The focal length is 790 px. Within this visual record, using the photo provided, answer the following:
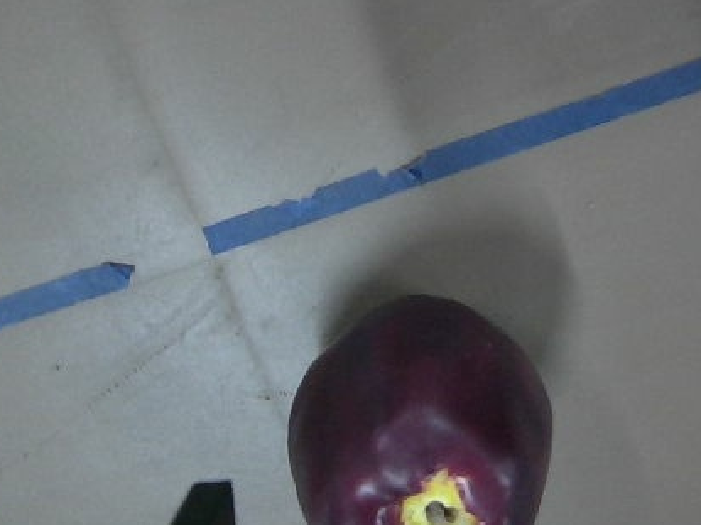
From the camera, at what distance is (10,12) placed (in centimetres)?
23.1

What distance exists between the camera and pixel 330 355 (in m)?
0.22

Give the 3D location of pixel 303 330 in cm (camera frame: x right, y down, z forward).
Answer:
(-1.5, 2.2, 26.3)

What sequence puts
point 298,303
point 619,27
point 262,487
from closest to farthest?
1. point 619,27
2. point 298,303
3. point 262,487

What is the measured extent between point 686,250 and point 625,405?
2.33 inches

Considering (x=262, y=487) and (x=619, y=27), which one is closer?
(x=619, y=27)

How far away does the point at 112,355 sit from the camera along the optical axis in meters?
0.27

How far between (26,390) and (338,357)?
0.12 meters

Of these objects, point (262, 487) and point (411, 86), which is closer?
point (411, 86)

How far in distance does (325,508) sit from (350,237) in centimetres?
8.5

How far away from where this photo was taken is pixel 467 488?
0.636ft

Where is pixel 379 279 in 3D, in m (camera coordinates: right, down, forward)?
(0.009, 0.005, 0.256)

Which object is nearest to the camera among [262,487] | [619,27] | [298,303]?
[619,27]

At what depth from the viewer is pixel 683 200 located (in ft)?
0.79

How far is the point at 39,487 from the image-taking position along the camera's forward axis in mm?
290

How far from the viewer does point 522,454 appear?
0.653 ft

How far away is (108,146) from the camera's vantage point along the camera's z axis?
0.24m

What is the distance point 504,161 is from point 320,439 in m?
0.10

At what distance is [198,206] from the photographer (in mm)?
249

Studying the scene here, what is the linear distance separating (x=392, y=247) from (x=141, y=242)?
0.08 meters

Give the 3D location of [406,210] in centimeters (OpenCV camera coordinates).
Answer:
(1.8, -1.7, 24.7)

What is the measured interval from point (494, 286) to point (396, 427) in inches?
2.97
